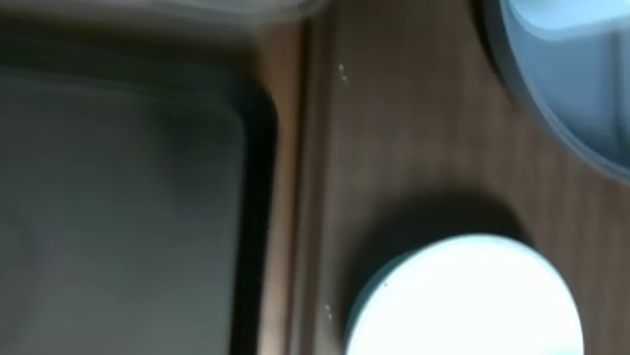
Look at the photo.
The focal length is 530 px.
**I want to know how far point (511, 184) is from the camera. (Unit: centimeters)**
28.1 centimeters.

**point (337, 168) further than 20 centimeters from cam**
Yes.

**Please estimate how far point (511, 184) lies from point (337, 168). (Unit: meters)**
0.099 meters.

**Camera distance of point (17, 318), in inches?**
9.2 inches.

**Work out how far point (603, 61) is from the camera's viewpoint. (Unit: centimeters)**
28.9 centimeters.

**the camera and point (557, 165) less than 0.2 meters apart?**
No.

